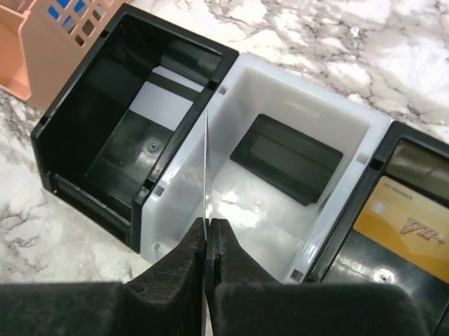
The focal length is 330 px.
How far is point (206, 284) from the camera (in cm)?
9.3
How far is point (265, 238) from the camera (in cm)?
29.3
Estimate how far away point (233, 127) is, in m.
0.287
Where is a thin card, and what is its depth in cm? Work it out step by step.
Location: (419, 229)
Endpoints: (401, 256), (432, 200)
Apparent size = √((432 - 401)² + (256 - 200)²) = 64 px
True size ≈ 5.3 cm
Distance = focal length × true size / apparent size = 330 × 5.3 / 64 = 27.3 cm
